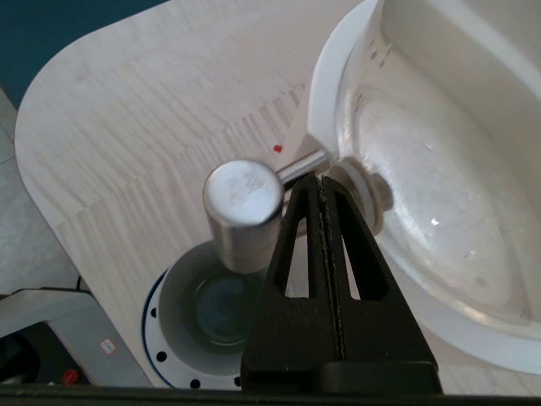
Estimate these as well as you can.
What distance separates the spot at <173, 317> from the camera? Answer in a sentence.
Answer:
The depth at the spot at <173, 317> is 201 millimeters.
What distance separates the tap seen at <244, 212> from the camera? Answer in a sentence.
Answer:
The depth at the tap seen at <244, 212> is 103 millimeters.
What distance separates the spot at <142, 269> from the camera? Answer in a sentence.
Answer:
The depth at the spot at <142, 269> is 350 millimeters.
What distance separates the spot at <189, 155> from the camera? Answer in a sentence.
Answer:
The depth at the spot at <189, 155> is 395 millimeters.
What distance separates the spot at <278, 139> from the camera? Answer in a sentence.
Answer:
The depth at the spot at <278, 139> is 413 millimeters.
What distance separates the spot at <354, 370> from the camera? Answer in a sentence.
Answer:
The depth at the spot at <354, 370> is 63 millimeters.
